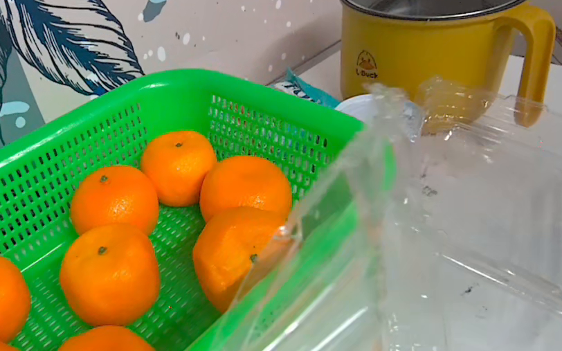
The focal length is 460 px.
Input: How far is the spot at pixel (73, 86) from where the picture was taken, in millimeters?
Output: 451 mm
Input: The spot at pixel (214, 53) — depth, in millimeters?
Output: 593 mm
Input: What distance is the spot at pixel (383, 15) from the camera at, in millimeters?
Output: 466 mm
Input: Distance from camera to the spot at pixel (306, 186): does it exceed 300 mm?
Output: yep
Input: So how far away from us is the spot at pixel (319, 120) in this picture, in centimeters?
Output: 38.6 cm
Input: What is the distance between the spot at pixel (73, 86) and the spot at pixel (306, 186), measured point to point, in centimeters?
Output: 25.4 cm
